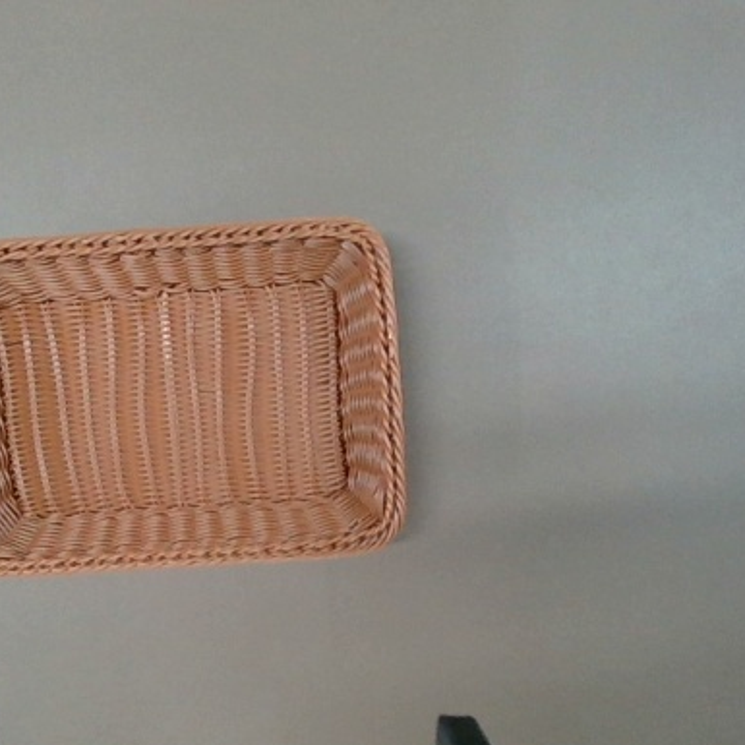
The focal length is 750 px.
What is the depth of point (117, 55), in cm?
58.0
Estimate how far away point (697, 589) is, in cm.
63.2
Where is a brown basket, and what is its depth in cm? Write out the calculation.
Position in the image: (165, 395)
Edge pixels: (151, 230), (173, 562)
Apparent size = sqrt((173 - 151)**2 + (562 - 230)**2) = 333 px
Physical size ~ 24.3 cm
Depth = focal length * physical size / apparent size = 750 * 24.3 / 333 = 54.7 cm
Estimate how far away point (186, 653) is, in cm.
63.5
